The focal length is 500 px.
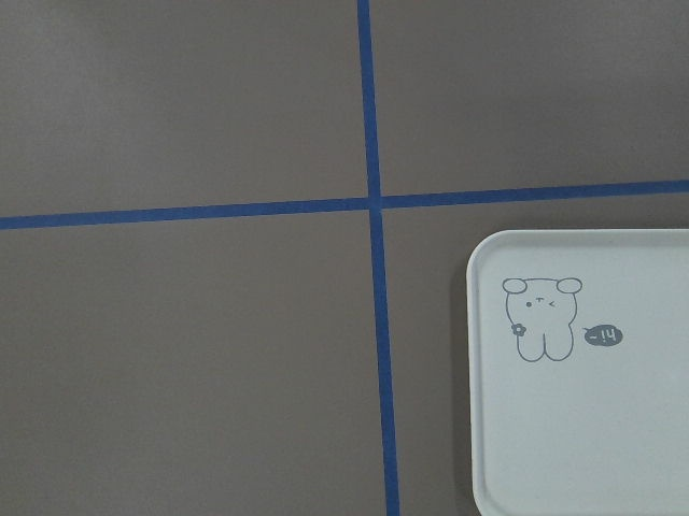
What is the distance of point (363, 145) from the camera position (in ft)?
1.31

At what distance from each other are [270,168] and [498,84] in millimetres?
196

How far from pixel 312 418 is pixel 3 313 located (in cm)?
25.8

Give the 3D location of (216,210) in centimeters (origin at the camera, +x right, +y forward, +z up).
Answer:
(-10.2, 39.8, 4.0)

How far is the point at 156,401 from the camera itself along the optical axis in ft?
1.26

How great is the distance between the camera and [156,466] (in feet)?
1.24

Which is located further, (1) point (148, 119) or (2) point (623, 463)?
(1) point (148, 119)

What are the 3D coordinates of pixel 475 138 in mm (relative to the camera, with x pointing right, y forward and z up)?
(104, 399, 98)

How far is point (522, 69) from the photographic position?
0.40m

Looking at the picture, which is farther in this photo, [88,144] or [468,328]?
[88,144]

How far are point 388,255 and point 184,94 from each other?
212mm

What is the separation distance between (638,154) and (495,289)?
158 mm

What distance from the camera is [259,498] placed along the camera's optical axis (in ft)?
1.22

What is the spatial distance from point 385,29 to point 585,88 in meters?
0.17

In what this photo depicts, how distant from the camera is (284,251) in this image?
39.3cm

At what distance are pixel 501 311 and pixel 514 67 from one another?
198mm

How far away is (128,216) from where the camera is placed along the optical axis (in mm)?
400

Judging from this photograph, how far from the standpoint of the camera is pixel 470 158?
1.303ft

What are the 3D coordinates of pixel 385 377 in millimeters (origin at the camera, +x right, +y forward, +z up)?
(31, 380, -89)

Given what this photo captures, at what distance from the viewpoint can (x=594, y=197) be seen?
0.39m
